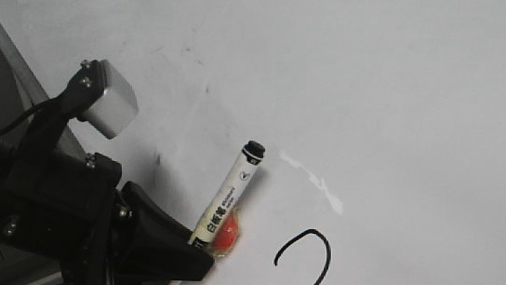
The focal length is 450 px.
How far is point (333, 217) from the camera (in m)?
0.30
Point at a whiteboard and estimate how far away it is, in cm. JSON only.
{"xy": [419, 122], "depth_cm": 27.8}
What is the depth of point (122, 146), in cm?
42.6
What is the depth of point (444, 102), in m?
0.27
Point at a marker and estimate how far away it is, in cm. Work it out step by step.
Location: (242, 171)
Edges: (196, 247), (259, 143)
Size in pixels = sqrt((259 - 196)**2 + (247 - 143)**2) = 122 px
True size ~ 8.5 cm
Depth = focal length * true size / size in pixels = 450 * 8.5 / 122 = 31.4 cm
